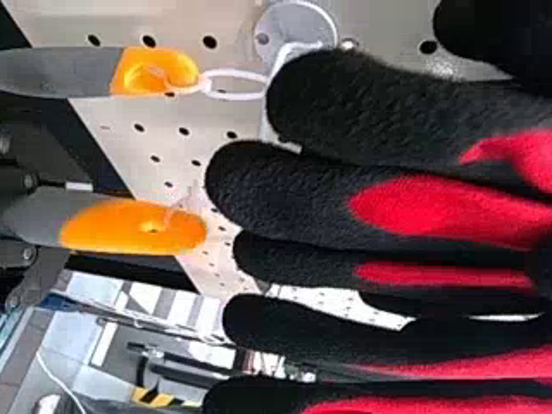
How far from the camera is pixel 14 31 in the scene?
0.180 metres

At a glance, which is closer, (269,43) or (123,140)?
(269,43)

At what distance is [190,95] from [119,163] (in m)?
0.094

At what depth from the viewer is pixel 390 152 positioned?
4.5cm

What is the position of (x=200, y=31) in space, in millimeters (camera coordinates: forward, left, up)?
(154, 32, 74)

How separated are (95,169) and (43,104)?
72 mm

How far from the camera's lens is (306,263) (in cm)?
7.3

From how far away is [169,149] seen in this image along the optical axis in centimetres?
22.8

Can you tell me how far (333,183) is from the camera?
54 millimetres

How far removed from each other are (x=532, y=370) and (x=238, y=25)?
14.2 centimetres

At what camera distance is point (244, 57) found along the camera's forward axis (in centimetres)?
16.1

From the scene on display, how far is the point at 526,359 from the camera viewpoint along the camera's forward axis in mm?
68

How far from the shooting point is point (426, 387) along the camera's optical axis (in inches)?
3.13

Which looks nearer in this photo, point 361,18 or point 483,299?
point 483,299

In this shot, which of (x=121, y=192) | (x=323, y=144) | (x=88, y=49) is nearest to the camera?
(x=323, y=144)

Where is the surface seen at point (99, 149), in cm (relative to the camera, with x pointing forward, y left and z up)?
(26.1, 12.9, 4.2)

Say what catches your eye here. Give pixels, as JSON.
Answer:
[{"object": "paintbrush", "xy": [109, 226]}]
